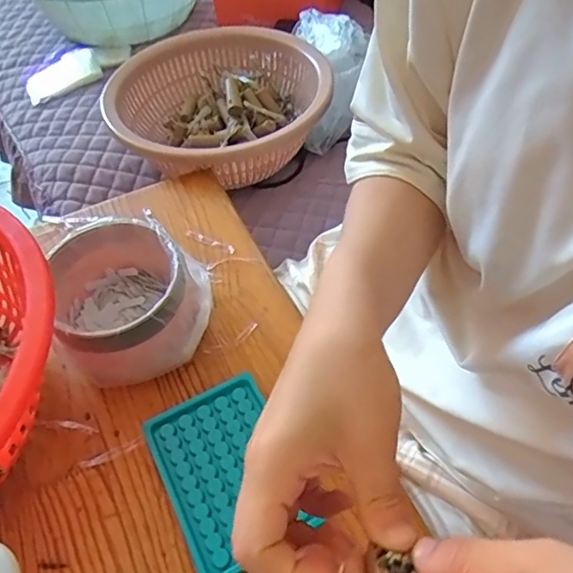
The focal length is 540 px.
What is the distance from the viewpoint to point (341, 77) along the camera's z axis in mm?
711

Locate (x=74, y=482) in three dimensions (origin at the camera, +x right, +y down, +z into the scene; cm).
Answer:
(-16.2, 14.9, 41.2)

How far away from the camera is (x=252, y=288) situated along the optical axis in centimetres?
51.6

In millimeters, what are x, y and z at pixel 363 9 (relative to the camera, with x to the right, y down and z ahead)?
(135, -485, 944)

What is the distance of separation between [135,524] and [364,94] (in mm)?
344

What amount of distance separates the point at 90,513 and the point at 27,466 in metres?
0.067

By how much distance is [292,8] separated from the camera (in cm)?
87.0

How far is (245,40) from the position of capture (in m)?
0.761

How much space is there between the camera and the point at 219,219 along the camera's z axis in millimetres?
562

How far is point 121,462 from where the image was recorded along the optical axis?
41.9 cm

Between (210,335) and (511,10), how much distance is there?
33.4 centimetres

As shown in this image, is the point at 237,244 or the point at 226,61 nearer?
the point at 237,244

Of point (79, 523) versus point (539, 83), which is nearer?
point (539, 83)

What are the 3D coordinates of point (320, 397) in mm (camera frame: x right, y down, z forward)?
(14, 47, 228)

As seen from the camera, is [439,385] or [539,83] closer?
[539,83]

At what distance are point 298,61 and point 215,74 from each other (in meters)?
0.119

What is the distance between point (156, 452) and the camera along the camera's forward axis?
41.5 cm

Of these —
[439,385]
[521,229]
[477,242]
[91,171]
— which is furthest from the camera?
[91,171]

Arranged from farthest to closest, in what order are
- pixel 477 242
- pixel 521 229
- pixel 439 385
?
1. pixel 439 385
2. pixel 477 242
3. pixel 521 229

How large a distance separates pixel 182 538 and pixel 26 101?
751 mm

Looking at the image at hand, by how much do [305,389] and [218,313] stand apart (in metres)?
0.271

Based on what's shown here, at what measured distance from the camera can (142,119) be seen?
737 millimetres

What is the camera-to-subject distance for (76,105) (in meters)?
0.823
